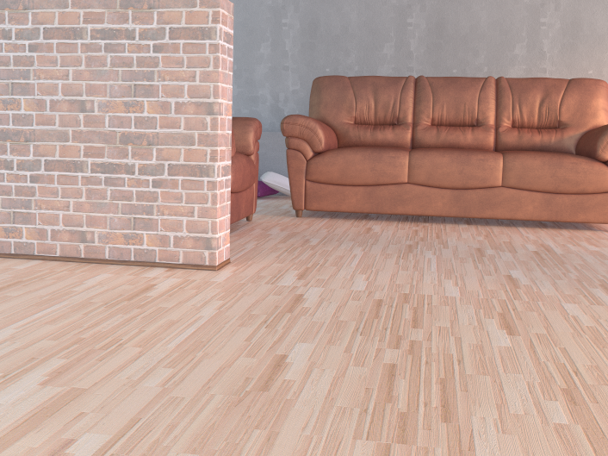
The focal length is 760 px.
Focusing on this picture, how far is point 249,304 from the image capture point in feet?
7.99

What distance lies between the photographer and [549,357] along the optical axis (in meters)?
1.96

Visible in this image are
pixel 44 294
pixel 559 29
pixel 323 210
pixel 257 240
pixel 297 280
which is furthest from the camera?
pixel 559 29

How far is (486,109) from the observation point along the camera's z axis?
17.3 feet

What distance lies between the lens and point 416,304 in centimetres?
251

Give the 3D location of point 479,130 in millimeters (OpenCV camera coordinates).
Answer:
(1191, -663, 5223)

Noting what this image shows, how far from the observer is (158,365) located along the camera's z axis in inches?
70.4

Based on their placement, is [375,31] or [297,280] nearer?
[297,280]

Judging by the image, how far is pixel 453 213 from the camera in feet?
15.4

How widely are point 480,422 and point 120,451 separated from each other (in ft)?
2.25

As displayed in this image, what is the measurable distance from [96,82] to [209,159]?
0.55 meters

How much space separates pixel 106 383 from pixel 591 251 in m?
2.83

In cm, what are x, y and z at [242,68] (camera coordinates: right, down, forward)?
(-53, -138, 657)

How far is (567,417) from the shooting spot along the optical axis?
1.55 meters

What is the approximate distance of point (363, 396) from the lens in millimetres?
1632

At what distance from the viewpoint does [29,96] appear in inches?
119

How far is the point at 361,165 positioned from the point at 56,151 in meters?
2.17

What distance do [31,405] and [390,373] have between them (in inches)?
31.2

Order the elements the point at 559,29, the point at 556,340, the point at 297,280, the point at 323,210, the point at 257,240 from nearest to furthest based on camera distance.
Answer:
the point at 556,340 < the point at 297,280 < the point at 257,240 < the point at 323,210 < the point at 559,29

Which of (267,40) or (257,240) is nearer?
(257,240)

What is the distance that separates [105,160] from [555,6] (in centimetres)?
442

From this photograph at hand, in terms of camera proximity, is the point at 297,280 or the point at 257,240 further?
the point at 257,240

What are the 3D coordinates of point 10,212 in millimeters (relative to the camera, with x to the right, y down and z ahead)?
(-1208, -64, 3111)
